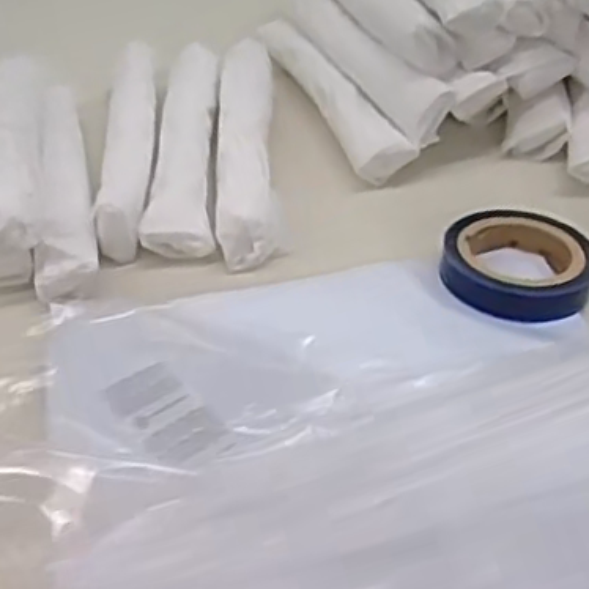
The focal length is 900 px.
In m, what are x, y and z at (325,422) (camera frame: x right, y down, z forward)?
(0.018, 0.073, 0.514)

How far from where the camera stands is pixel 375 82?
2.716ft

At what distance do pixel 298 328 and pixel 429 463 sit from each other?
166 millimetres

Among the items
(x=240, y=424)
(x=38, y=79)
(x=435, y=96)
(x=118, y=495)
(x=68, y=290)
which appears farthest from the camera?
(x=38, y=79)

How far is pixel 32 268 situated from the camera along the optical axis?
2.301 feet

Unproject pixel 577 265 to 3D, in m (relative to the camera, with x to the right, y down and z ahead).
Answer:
(0.211, -0.021, 0.689)

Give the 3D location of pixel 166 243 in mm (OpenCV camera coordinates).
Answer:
(-104, -41, 731)

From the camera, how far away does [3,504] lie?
50.5cm

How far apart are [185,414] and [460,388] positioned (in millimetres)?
178

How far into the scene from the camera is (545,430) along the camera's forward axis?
0.520 m

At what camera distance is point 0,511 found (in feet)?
1.657

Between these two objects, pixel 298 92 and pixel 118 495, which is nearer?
pixel 118 495

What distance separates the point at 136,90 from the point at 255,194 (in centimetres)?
21.6

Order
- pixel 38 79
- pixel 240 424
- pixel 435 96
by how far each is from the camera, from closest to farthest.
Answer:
1. pixel 240 424
2. pixel 435 96
3. pixel 38 79

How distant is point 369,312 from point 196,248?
0.540 ft

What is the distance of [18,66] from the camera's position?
881 mm

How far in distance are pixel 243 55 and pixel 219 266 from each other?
272mm

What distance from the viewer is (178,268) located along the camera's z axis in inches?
28.89

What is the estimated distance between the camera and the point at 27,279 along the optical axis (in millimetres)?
702

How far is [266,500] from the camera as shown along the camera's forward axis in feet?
1.626

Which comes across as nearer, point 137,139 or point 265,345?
point 265,345

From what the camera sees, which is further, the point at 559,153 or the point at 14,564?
the point at 559,153

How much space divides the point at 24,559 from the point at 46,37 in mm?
890
